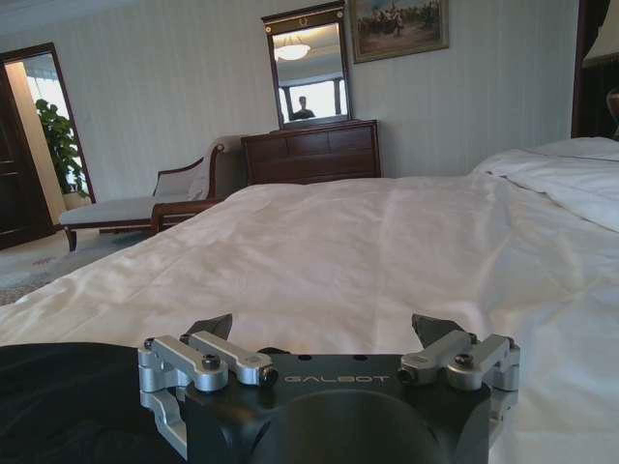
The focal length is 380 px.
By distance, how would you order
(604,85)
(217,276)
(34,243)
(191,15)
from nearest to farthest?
1. (217,276)
2. (604,85)
3. (191,15)
4. (34,243)

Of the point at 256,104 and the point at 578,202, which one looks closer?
the point at 578,202

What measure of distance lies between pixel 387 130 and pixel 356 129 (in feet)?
1.748

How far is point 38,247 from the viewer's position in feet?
12.997

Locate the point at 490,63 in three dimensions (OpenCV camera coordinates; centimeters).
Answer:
(153.3, -142.0, 307.5)

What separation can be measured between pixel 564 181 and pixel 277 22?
3.134 meters

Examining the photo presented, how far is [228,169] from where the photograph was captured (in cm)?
333.1

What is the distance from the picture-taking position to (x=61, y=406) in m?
0.343

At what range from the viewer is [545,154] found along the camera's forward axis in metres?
1.280

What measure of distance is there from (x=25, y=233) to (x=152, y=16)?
9.190 feet

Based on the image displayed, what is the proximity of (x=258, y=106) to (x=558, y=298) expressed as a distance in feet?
11.429

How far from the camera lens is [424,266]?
61.2cm

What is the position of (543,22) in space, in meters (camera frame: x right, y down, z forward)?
(1.865, -1.668, 2.919)

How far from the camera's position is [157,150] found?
3.974 metres

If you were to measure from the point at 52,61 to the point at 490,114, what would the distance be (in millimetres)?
4551

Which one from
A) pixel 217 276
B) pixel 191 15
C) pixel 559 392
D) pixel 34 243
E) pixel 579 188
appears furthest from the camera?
pixel 34 243

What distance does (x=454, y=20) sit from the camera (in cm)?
304.8

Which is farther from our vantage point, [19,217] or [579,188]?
[19,217]

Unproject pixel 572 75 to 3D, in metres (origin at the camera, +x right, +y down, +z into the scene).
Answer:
(2.131, -1.276, 2.974)

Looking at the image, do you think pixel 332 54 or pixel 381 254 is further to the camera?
pixel 332 54

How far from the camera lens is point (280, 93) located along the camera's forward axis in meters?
3.468

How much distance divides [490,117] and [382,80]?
972 millimetres

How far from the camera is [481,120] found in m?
3.209
